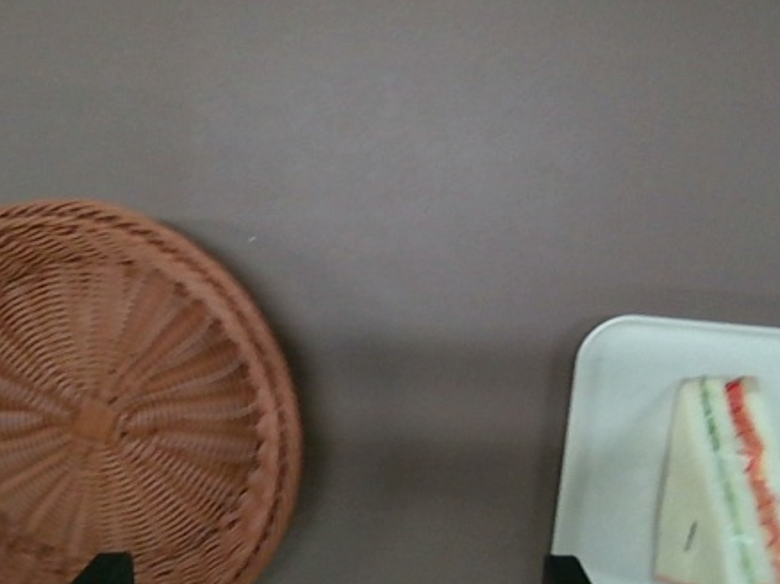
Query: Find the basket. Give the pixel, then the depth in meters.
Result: (x=72, y=413), 0.474 m
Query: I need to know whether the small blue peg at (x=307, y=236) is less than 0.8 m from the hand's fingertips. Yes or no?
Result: not found
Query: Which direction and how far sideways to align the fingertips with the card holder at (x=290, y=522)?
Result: can't see any card holder
